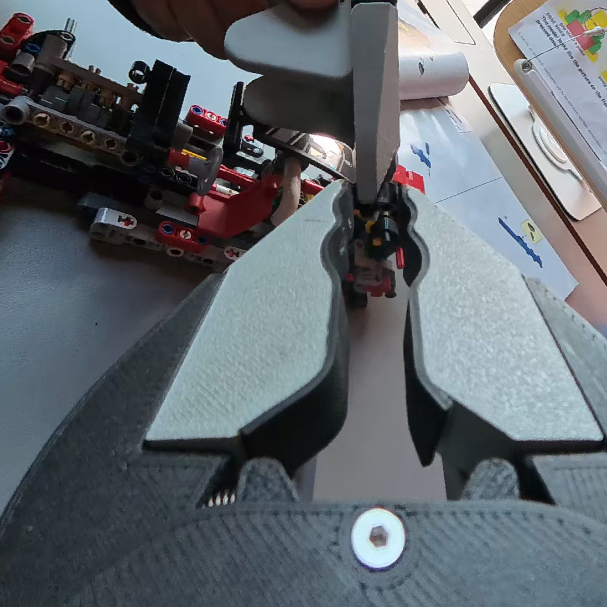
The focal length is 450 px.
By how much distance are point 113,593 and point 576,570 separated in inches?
1.89

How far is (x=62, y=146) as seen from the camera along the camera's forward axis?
0.20 metres

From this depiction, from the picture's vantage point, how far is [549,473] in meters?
0.06

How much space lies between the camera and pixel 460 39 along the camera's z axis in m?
0.56

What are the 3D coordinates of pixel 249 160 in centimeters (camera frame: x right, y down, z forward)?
(-2.5, -7.5, 22.3)

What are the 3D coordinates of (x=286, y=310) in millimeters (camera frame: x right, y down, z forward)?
(-2, 0, 89)

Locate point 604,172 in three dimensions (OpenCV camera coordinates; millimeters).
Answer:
(335, -147, 430)

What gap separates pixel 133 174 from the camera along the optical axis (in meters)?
0.21

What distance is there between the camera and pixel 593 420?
6.4cm

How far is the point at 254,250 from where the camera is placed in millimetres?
105

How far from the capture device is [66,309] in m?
0.20

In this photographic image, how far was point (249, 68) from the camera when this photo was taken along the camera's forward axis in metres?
0.14

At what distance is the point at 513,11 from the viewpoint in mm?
438
